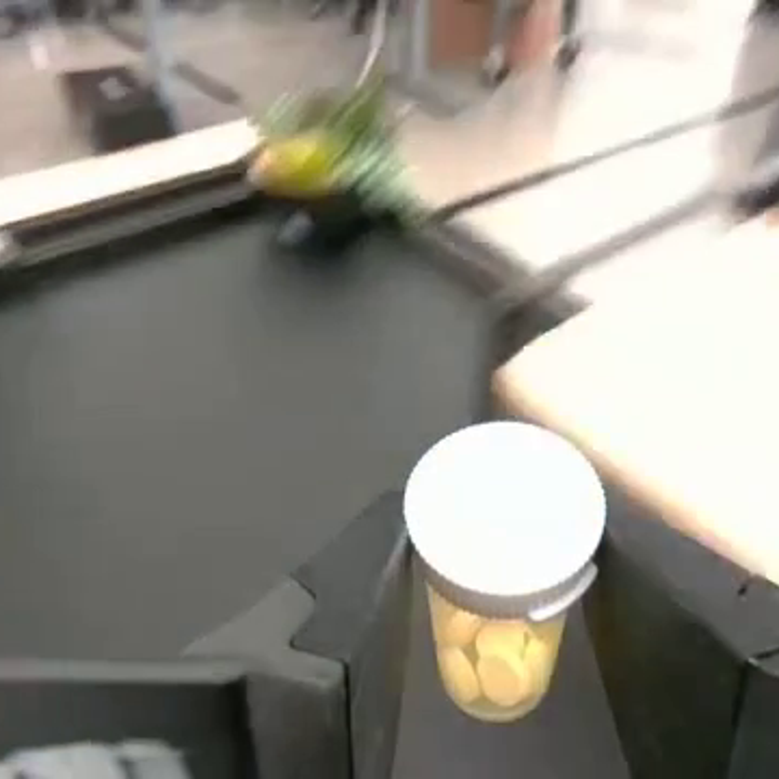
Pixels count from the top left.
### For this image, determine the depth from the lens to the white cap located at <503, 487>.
9.2 cm

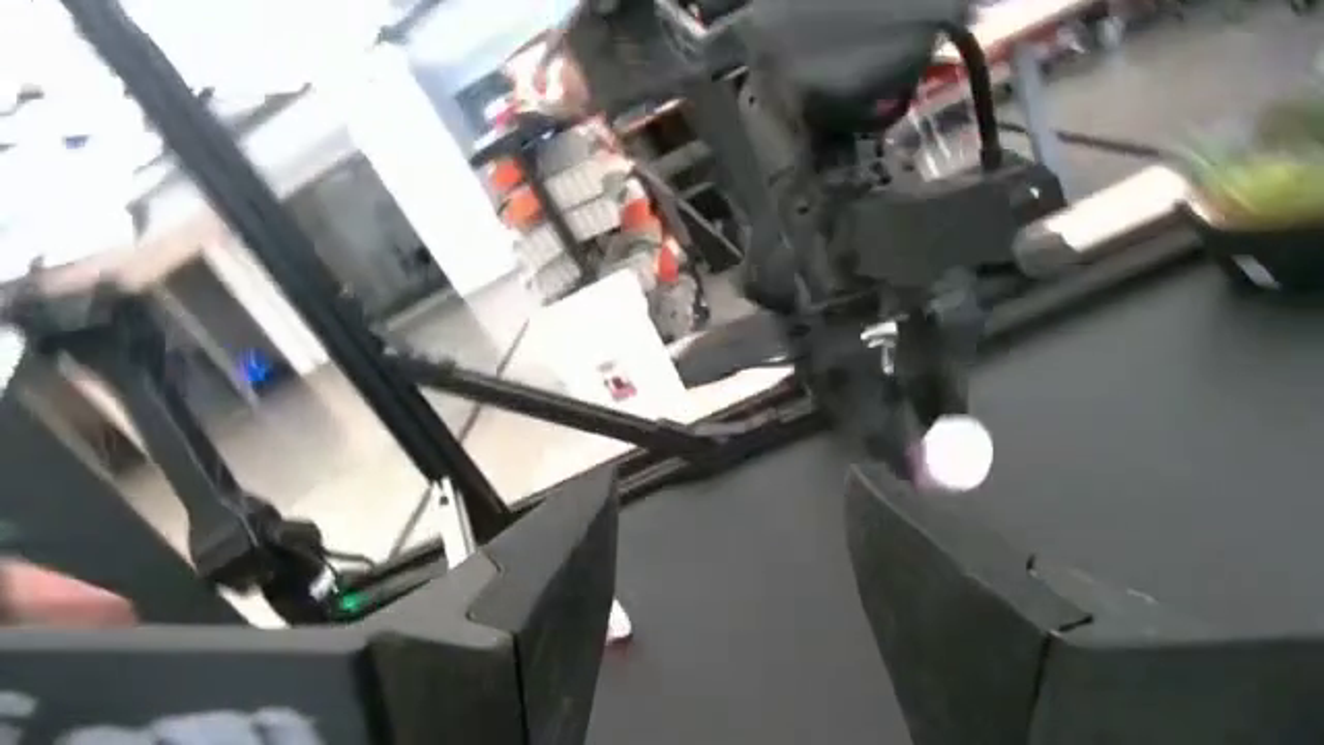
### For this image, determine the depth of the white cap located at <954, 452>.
30.5 cm

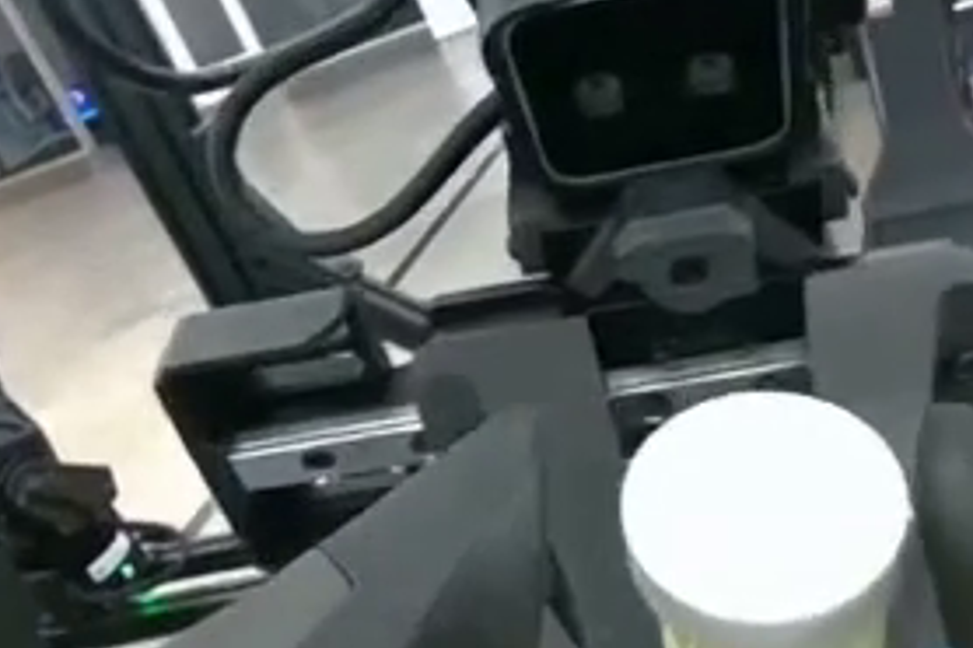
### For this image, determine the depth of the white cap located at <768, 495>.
10.4 cm

